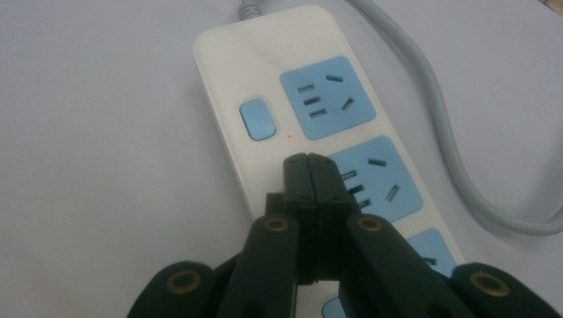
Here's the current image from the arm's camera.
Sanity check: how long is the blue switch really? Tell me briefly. In the real world, the longest dimension of the blue switch is about 0.017 m.
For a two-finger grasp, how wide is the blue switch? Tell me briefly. Side to side, the width of the blue switch is about 0.012 m.
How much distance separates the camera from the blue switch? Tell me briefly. Measured from the camera, the blue switch is 0.120 m away.
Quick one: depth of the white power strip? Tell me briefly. The distance from the camera to the white power strip is 0.127 m.
